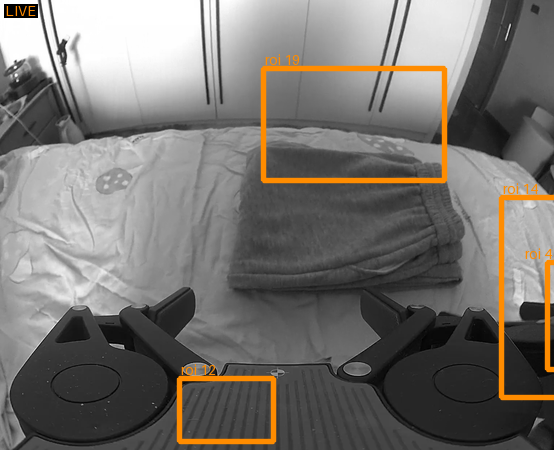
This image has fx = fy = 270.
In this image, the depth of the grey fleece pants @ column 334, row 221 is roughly 38 cm.
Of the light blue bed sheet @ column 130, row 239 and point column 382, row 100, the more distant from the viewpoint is point column 382, row 100.
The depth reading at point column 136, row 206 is 43 cm.
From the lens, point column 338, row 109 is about 130 cm away.
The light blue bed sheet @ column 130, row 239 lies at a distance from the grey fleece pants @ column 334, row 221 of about 31 cm.
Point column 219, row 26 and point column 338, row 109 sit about 72 cm from each other.
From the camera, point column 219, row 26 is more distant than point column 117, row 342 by 86 cm.
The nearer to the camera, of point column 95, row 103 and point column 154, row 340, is point column 154, row 340.
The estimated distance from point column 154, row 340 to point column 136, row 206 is 42 cm.
